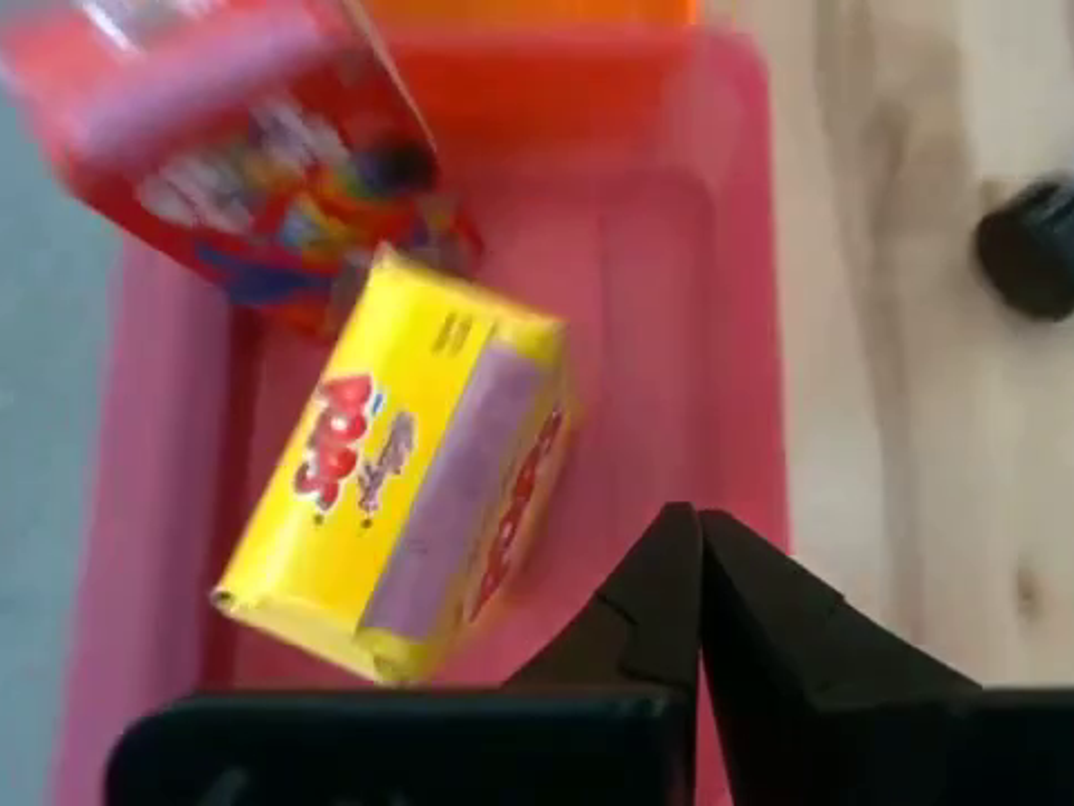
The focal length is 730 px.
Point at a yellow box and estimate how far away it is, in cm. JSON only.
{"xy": [383, 547], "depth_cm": 12.7}
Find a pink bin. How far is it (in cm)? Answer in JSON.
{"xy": [611, 180], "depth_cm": 27.5}
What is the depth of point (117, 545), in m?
0.205
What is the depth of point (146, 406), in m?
0.228
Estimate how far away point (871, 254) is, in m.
0.272
